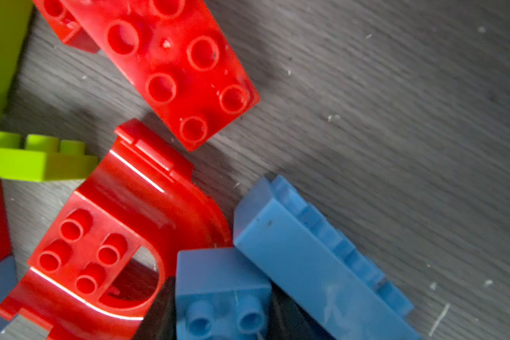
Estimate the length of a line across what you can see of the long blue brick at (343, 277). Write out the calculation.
Physical span ~ 2.6 cm
Edges: (309, 314), (365, 256)
Span in pixels = sqrt((365 - 309)**2 + (314 - 256)**2) = 81 px
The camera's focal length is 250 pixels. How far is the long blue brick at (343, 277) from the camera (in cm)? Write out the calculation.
Depth = focal length * physical span / span in pixels = 250 * 2.6 / 81 = 8.0 cm
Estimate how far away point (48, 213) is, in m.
0.12
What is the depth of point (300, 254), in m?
0.08
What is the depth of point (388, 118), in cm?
9.8
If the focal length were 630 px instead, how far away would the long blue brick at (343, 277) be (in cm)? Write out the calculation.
Depth = focal length * physical span / span in pixels = 630 * 2.6 / 81 = 20.2 cm
